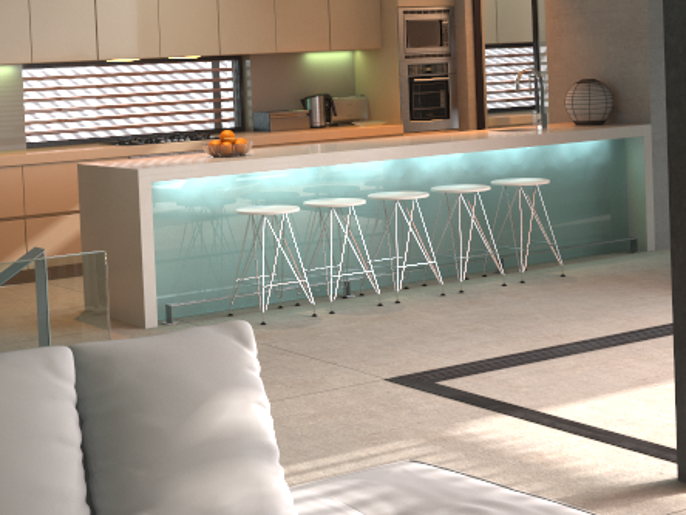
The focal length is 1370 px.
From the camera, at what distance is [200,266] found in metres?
8.05

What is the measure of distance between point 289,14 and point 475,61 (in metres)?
1.69

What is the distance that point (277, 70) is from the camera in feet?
36.7

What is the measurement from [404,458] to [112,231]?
10.8 ft

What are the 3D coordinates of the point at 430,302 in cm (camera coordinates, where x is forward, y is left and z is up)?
(827, -51, -26)

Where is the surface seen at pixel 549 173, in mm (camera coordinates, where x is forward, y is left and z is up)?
(9637, -1416, 586)

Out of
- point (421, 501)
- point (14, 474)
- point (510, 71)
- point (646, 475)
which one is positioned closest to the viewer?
point (14, 474)

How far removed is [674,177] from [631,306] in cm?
337

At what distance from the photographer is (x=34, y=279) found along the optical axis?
11.7ft

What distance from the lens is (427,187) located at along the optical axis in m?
9.01

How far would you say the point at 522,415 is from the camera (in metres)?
5.70

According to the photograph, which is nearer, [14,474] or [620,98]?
[14,474]

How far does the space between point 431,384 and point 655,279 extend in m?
3.08

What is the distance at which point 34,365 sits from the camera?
290 cm

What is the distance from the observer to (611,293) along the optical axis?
332 inches

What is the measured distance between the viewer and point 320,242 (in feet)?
28.0

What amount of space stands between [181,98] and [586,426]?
6.09 meters

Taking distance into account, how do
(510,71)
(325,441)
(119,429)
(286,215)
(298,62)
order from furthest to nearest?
(510,71) > (298,62) > (286,215) > (325,441) > (119,429)

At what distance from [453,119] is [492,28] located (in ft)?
3.38

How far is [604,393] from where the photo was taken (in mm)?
6115

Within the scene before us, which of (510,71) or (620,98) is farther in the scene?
(510,71)

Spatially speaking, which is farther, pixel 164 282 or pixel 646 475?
pixel 164 282

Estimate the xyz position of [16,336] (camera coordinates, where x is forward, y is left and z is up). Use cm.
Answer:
(354, 85, -21)
